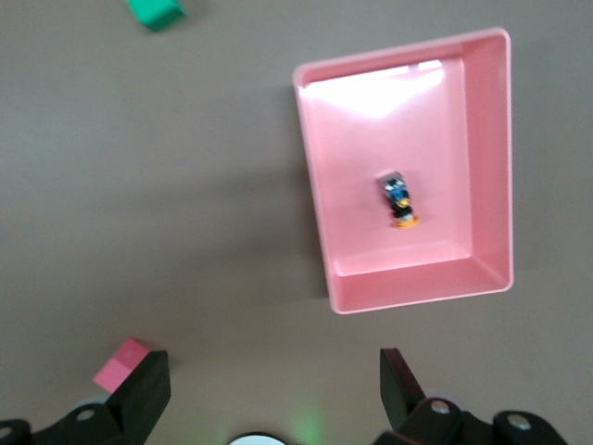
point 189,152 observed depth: 21 in
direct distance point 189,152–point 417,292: 15 in
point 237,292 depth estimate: 24 in
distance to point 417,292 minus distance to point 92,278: -4 in
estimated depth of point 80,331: 25 in
